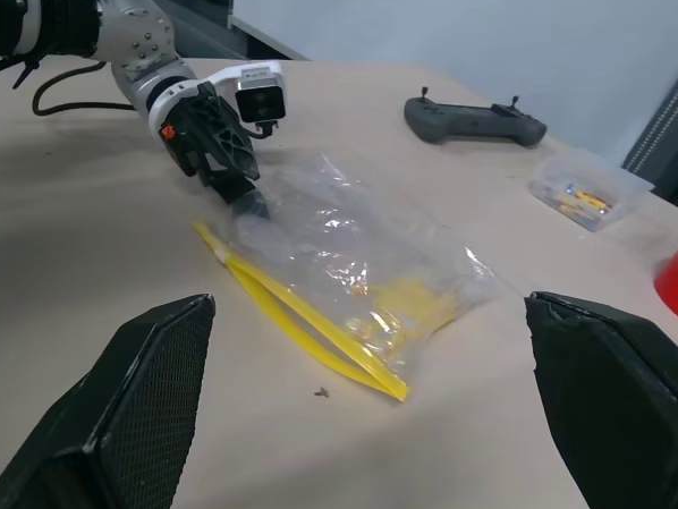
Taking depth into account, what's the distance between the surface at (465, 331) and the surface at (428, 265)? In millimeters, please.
About 69 mm
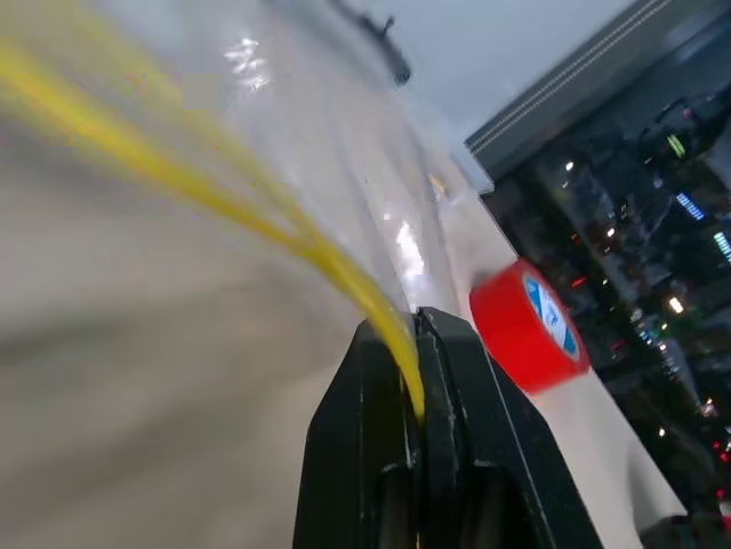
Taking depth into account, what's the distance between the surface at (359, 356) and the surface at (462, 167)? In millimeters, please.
About 511 mm
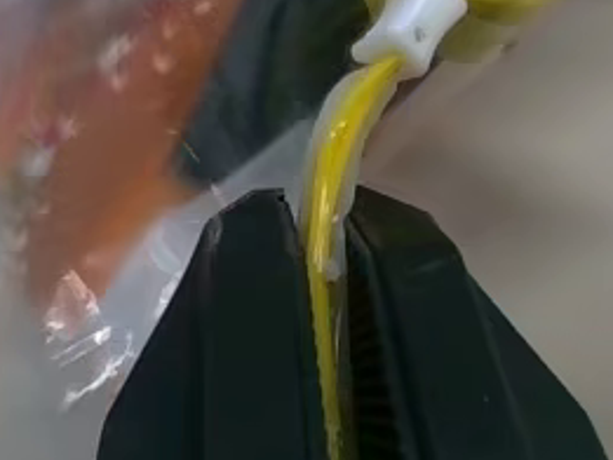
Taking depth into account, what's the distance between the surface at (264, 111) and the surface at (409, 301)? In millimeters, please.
About 60 mm
